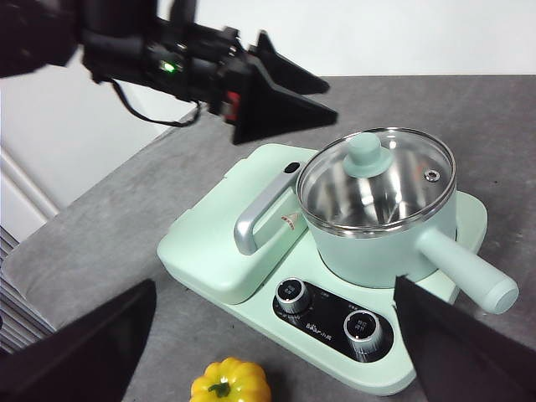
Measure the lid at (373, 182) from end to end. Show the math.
True size: about 15.4 cm
Edge pixels: (300, 201), (454, 162)
Size in pixels = sqrt((454 - 300)^2 + (201 - 162)^2) = 159 px
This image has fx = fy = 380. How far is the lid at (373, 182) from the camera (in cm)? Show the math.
Depth = focal length * true size / size in pixels = 380 * 15.4 / 159 = 36.8 cm
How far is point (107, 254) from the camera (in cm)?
67.5
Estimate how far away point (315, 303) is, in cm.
39.6
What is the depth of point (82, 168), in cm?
136.0
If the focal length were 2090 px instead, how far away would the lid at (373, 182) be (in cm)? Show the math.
Depth = focal length * true size / size in pixels = 2090 * 15.4 / 159 = 202.4 cm
